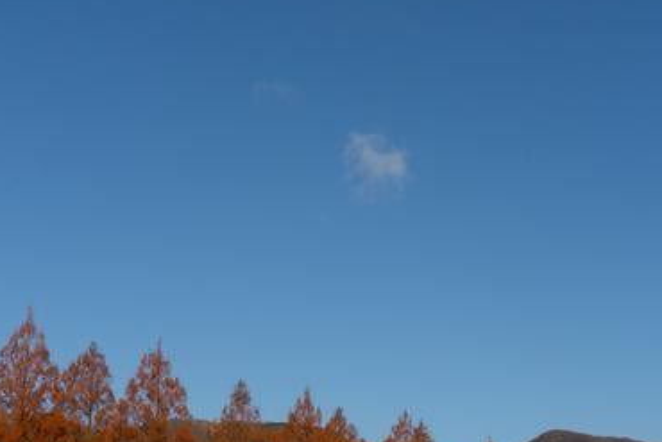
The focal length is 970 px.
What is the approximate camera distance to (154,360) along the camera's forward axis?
53552mm

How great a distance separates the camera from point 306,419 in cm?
6012

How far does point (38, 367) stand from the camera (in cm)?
4791

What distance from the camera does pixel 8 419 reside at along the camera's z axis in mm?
46355

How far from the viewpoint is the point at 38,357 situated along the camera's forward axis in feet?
158

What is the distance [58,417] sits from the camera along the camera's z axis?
4672 centimetres

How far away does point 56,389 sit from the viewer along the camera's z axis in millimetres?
48128
